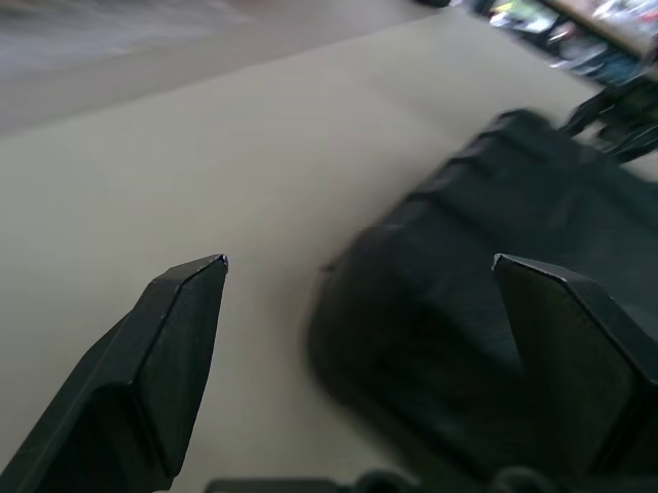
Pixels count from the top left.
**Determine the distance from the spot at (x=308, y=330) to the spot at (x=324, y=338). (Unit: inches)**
0.3

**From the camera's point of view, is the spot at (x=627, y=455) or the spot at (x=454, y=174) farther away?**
spot at (x=454, y=174)

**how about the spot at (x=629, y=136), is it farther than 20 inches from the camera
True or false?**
false

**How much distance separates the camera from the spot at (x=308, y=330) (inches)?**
6.1

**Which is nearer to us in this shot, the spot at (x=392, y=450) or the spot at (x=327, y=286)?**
spot at (x=392, y=450)

